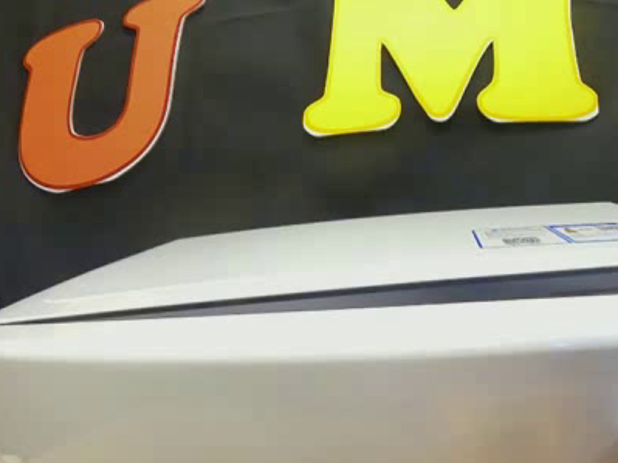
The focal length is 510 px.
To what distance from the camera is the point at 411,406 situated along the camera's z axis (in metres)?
0.122

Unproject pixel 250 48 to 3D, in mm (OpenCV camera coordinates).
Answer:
(-104, -271, 628)

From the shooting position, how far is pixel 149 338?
15.2 centimetres

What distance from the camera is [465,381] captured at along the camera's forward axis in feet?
0.385

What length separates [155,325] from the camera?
6.23 inches

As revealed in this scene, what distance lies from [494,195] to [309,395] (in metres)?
0.511

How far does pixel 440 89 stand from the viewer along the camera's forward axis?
0.594 meters

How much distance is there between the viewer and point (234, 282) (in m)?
0.192

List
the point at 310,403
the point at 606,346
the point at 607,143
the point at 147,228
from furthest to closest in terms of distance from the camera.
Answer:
the point at 147,228 → the point at 607,143 → the point at 310,403 → the point at 606,346

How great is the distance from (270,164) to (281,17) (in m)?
0.229

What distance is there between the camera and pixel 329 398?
5.06 inches

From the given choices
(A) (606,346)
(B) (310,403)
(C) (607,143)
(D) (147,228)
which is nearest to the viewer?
(A) (606,346)

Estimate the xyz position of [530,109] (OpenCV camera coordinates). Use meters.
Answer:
(0.261, -0.184, 0.566)

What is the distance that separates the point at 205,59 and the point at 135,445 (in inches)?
23.32

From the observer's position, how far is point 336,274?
0.185 m

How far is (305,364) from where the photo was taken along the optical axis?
12.9 cm

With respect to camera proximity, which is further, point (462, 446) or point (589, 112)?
point (589, 112)

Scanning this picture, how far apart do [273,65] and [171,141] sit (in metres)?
0.165

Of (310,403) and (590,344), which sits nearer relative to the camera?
(590,344)

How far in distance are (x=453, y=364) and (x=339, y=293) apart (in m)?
0.058

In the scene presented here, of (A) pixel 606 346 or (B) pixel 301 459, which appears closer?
(A) pixel 606 346

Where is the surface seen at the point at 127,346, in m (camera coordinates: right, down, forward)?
(-0.062, 0.036, 0.151)

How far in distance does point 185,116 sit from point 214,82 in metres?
0.060
